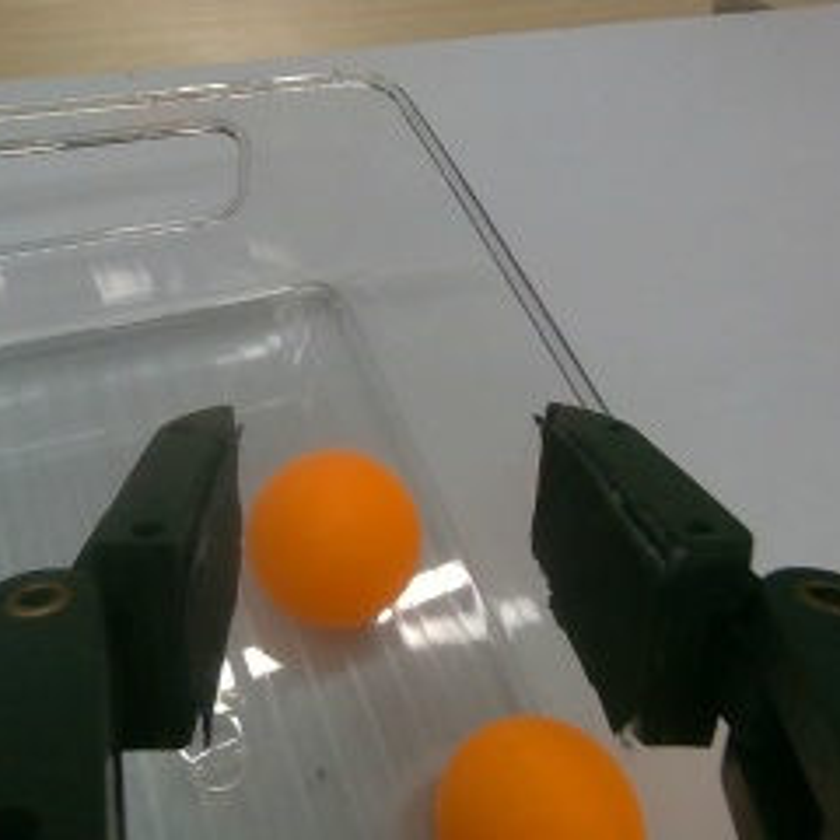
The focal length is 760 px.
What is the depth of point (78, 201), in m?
0.25
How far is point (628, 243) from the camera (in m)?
0.28
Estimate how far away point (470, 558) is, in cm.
20.7
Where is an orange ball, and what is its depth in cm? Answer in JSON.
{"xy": [334, 516], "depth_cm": 16.5}
